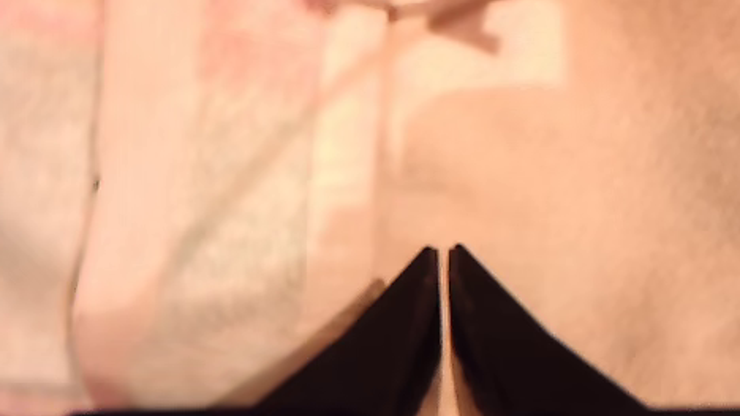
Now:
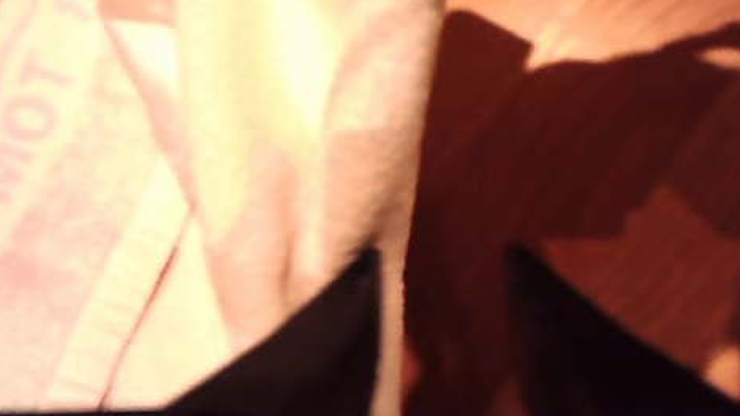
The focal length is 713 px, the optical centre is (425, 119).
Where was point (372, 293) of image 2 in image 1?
on the gripper
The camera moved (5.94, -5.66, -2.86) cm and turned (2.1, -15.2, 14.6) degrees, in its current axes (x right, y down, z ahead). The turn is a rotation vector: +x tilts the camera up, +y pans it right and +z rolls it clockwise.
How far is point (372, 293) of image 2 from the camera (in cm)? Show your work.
Same point in image 1: it moves with the camera, so can't triangulate
Depth by eye ≈ 11.4 cm
